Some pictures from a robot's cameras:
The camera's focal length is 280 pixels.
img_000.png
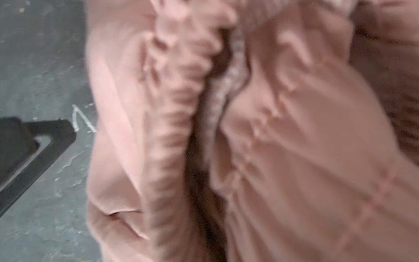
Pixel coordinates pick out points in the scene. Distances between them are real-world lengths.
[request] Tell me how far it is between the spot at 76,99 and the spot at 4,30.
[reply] About 0.14 metres apart.
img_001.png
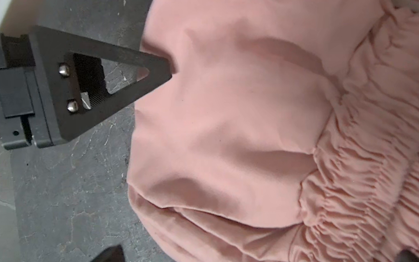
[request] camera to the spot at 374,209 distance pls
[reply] Roughly 0.12 metres.
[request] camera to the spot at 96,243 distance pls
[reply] Roughly 0.42 metres.
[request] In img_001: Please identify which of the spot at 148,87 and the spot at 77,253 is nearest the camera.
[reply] The spot at 148,87.
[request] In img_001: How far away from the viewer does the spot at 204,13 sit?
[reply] The depth is 0.17 metres.
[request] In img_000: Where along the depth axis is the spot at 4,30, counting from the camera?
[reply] The camera is 0.35 metres from the spot at 4,30.
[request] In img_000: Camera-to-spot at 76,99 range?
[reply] The spot at 76,99 sits about 0.29 metres away.
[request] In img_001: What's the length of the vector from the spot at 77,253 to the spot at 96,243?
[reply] Close to 0.06 metres.
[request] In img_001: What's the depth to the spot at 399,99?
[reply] About 0.11 metres.
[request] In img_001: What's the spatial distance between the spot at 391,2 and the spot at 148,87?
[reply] They're about 0.15 metres apart.
